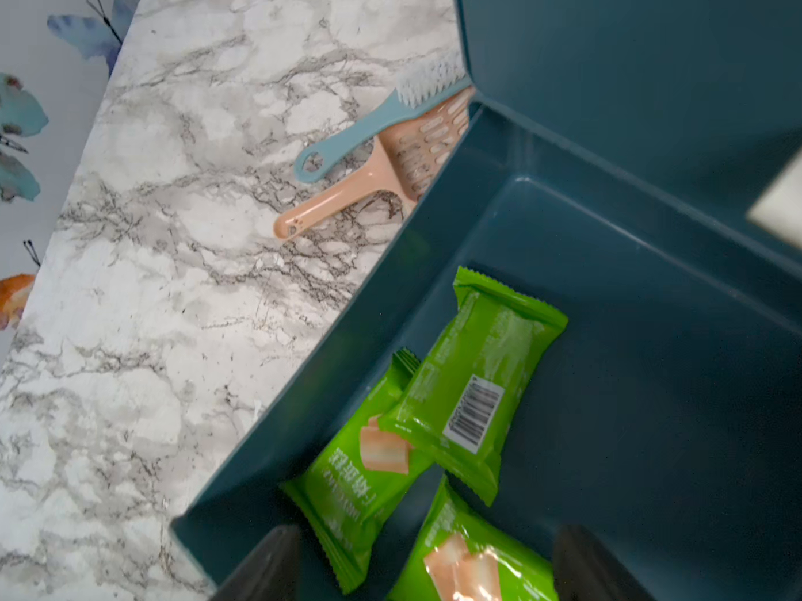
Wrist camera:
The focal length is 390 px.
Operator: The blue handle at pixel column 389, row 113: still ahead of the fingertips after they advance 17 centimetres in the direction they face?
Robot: yes
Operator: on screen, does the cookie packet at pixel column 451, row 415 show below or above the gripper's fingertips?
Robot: The cookie packet at pixel column 451, row 415 appears above the gripper's fingertips in the camera image.
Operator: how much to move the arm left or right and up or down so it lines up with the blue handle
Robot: You point straight at the blue handle after moving 2.4 centimetres to the left and 9.6 centimetres up.
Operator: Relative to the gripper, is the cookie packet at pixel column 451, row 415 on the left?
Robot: no
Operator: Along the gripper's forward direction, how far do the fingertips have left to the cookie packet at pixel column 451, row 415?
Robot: The cookie packet at pixel column 451, row 415 lies ahead of the gripper tips, along the gripper axis, by 6.0 centimetres.
